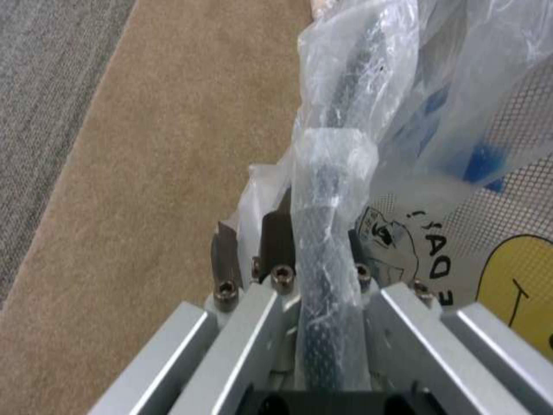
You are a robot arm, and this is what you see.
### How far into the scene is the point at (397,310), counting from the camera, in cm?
8.1cm

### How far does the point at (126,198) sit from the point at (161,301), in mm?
132mm

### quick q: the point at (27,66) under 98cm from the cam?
yes

